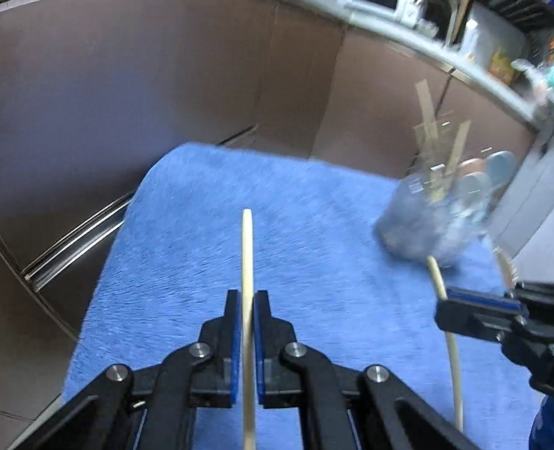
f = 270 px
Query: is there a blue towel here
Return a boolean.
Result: True
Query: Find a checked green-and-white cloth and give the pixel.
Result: This photo doesn't show any checked green-and-white cloth.
